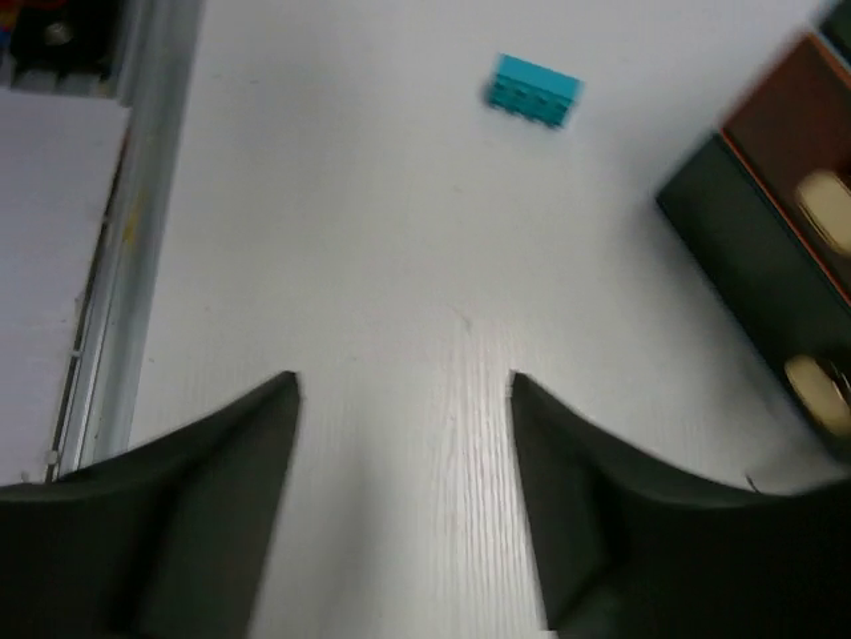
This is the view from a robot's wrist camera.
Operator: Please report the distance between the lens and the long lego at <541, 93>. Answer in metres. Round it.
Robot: 0.38 m, roughly.
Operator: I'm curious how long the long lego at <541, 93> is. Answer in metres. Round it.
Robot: My estimate is 0.06 m.
